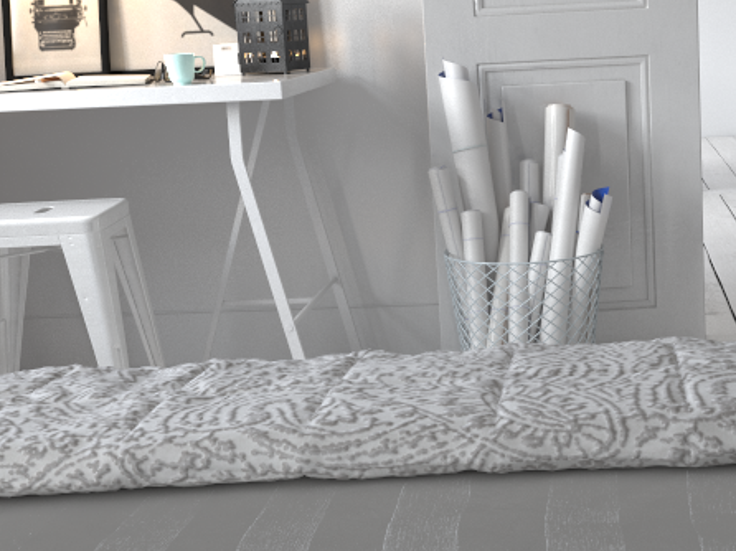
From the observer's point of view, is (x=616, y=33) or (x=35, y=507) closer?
(x=35, y=507)

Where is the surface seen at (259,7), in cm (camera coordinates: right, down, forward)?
(-25, -61, 338)

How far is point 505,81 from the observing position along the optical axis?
3.53 meters

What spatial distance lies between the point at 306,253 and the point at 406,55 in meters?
0.57

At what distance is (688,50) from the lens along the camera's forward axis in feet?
11.5

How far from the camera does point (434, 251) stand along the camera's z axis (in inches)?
148

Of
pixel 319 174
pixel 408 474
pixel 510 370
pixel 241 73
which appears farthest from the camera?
pixel 319 174

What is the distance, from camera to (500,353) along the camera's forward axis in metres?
1.30

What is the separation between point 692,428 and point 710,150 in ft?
25.0

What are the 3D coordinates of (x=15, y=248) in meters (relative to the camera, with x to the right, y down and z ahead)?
(-0.79, -0.06, 3.36)

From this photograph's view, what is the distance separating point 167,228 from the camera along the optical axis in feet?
12.7

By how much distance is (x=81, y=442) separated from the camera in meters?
1.17

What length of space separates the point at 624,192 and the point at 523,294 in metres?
0.44

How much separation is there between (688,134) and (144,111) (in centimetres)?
138

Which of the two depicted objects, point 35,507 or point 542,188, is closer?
point 35,507

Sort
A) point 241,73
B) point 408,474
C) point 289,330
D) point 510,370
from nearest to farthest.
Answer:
point 408,474 < point 510,370 < point 289,330 < point 241,73

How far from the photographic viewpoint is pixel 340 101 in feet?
12.2

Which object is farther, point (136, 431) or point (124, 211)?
point (124, 211)

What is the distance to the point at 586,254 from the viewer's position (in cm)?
325

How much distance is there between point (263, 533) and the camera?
1.04 m

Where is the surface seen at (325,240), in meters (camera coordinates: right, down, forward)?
(-0.10, -0.09, 3.72)

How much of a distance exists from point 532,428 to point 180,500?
274 mm

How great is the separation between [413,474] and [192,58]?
2162 millimetres
